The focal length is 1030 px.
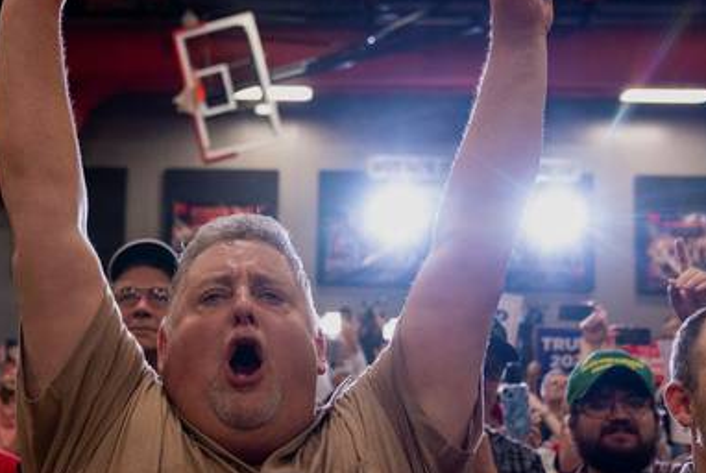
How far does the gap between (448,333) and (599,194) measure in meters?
7.72

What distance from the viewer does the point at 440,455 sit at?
4.91 feet

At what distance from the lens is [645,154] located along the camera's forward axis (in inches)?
356

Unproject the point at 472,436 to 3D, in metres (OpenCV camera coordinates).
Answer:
(0.17, 0.29, 1.52)

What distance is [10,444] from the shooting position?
4316 millimetres

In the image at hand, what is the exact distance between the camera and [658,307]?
884 cm

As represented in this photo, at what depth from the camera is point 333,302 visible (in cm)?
873

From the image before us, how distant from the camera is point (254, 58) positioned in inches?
292

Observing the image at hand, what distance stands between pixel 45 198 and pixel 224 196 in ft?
24.5

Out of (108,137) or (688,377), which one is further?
(108,137)

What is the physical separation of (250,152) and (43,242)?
7.57 meters

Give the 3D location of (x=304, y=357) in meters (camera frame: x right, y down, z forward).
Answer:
(-0.07, 0.18, 1.55)

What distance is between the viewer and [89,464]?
143 centimetres

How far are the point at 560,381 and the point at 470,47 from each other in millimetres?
3474

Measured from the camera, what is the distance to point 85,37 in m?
7.93

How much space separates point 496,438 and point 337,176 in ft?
20.6

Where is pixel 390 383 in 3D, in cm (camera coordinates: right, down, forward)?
(6, 22, 156)

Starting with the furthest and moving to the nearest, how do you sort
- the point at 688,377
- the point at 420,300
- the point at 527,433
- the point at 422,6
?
the point at 422,6
the point at 527,433
the point at 688,377
the point at 420,300

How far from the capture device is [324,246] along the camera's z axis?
8777 millimetres

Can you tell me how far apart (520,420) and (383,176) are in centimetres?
526

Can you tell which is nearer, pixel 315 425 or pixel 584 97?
pixel 315 425

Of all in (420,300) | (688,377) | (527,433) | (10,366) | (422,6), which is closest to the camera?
(420,300)

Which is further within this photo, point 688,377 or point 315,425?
point 688,377
